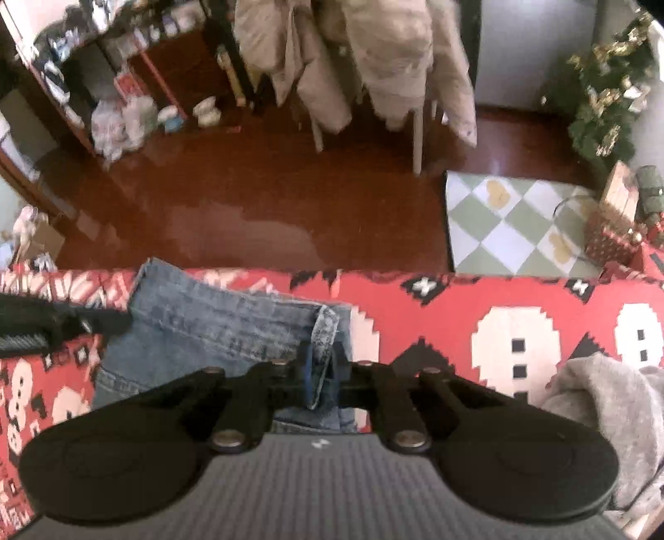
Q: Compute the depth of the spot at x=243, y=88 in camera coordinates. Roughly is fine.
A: 116 cm
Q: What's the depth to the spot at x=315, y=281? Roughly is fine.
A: 22 cm
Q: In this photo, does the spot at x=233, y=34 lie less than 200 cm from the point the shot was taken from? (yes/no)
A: yes
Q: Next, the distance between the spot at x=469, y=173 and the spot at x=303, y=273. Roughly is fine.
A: 89 cm
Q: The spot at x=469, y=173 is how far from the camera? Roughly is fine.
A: 89 cm
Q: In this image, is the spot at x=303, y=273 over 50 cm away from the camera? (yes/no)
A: no
